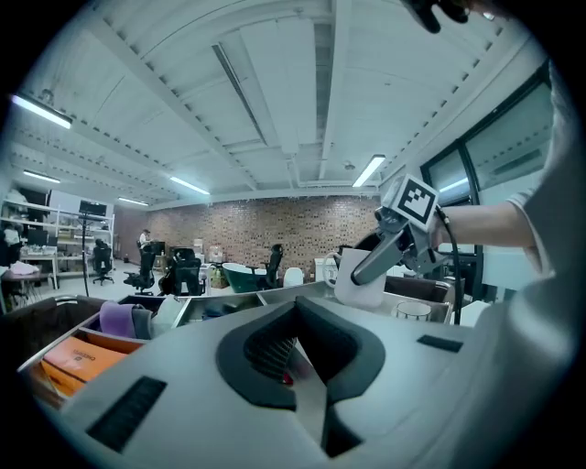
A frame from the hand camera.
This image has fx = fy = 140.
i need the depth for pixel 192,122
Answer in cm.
128.1 centimeters
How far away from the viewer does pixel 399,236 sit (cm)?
17.3 centimeters
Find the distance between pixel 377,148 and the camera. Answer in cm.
212.1 centimeters
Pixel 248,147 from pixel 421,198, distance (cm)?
267.5 centimeters
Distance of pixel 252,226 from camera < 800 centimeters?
yes
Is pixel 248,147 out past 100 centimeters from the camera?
yes
